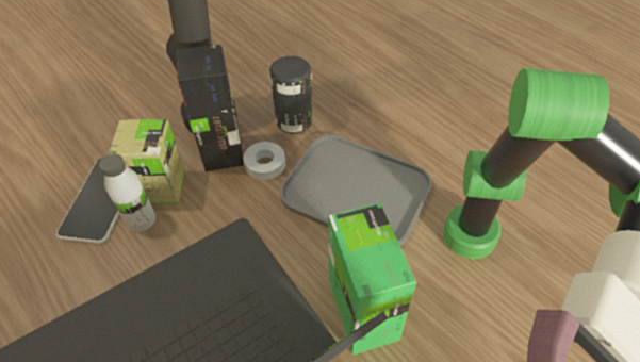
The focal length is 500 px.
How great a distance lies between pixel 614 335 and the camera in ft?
1.17

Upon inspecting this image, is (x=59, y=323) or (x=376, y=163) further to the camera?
(x=376, y=163)

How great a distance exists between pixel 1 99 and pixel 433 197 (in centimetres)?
79.4

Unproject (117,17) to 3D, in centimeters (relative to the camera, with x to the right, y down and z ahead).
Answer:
(-43.6, -35.3, 109.9)

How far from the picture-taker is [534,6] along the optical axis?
1.11 meters

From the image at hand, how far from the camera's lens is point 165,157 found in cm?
72.6

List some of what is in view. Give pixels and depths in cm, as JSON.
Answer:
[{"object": "phone", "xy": [89, 212], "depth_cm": 76.9}, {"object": "tray", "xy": [355, 183], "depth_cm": 80.2}, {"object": "box", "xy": [151, 158], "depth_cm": 70.0}]

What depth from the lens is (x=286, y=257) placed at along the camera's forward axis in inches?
28.51

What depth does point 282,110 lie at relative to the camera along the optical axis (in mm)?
832

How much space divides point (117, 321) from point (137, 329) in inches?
1.21

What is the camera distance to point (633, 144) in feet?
1.37

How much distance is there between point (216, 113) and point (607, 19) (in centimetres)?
89.8

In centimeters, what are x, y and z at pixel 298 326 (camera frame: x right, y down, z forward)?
(-2.7, 18.6, 64.7)

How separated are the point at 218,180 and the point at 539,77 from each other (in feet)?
1.77

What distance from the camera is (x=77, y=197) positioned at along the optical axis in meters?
0.79

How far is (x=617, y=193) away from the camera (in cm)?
46.2
